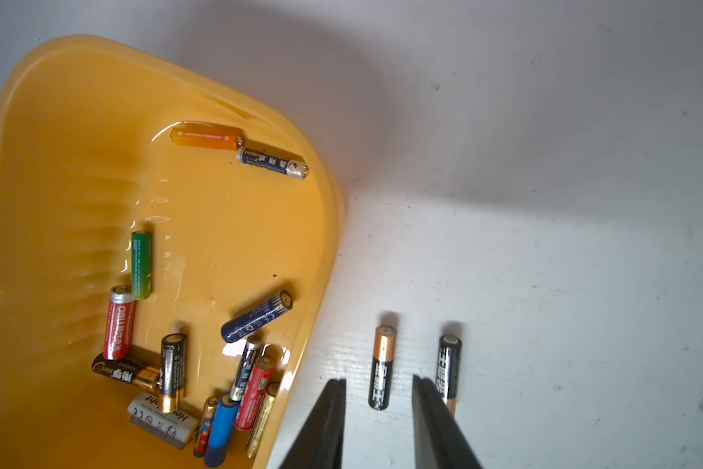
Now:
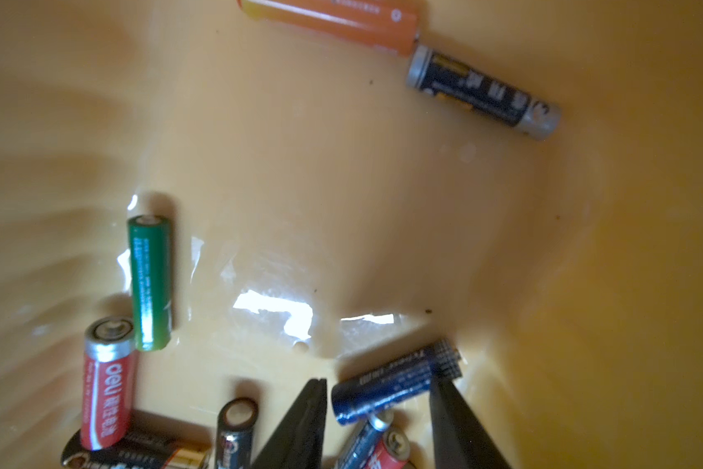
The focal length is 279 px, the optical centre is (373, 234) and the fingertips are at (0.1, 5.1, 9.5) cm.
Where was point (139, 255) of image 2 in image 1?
[135, 248]
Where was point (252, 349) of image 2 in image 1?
[187, 304]
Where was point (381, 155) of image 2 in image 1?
[236, 194]
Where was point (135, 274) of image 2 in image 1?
[133, 257]
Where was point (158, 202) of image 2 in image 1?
[146, 224]
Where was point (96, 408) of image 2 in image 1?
[111, 332]
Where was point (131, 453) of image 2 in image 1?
[124, 364]
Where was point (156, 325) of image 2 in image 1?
[142, 285]
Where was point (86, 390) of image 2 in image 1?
[108, 321]
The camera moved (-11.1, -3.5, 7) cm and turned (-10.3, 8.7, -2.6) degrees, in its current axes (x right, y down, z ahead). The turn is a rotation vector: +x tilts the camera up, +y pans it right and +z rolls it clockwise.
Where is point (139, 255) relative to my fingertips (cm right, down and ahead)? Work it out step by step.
Same point in image 1: (135, 248)
Lens distortion: small
With the camera's turn undone = (135, 248) rotated by (10.3, -8.7, 2.6) degrees = (47, 182)
Disparity in x = 47 - 139 = -92 px
Pixels from centre = 47 - 373 = -326 px
Depth = (focal length * move right - pixels from centre * move ahead) / disparity = (279 * (-11.1) - (-326) * 7) / (-92) = (-3096.9 - (-2282)) / (-92) = -814.9 / (-92) = 8.9 cm
Right of the camera = (x - centre x) * depth / focal length = (139 - 373) * 8.9 / 279 = -7.5 cm
Down from the camera = (y - centre y) * depth / focal length = (255 - 234) * 8.9 / 279 = 0.7 cm
From the fingertips = (right, down, depth) - fingertips = (-7.5, 0.7, 8.9) - (0.1, 5.1, 9.5) = (-7.6, -4.4, -0.6) cm
Would the fingertips close on that exact spot? no
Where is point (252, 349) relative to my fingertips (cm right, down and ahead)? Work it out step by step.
Same point in image 1: (187, 304)
Lens distortion: small
With the camera's turn undone = (187, 304) rotated by (10.3, -8.7, 2.6) degrees = (123, 248)
Disparity in x = 123 - 252 = -129 px
Pixels from centre = 123 - 373 = -250 px
Depth = (focal length * move right - pixels from centre * move ahead) / disparity = (279 * (-11.1) - (-250) * 7) / (-129) = (-3096.9 - (-1750)) / (-129) = -1346.9 / (-129) = 10.4 cm
Right of the camera ~ -4.6 cm
Down from the camera ~ 4.1 cm
From the fingertips = (right, down, depth) - fingertips = (-4.6, 4.1, 10.4) - (0.1, 5.1, 9.5) = (-4.7, -1.0, 0.9) cm
Would the fingertips close on that exact spot? maybe
